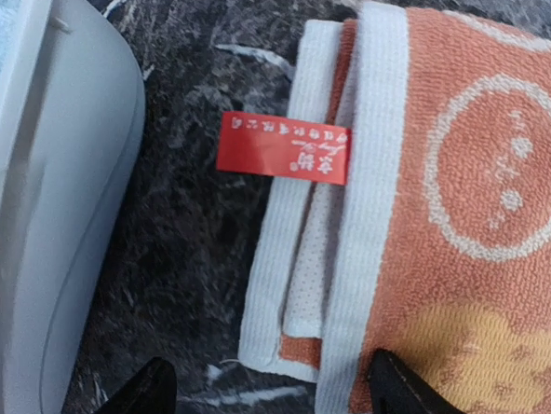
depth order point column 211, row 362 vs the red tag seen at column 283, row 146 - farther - Point column 211, row 362.
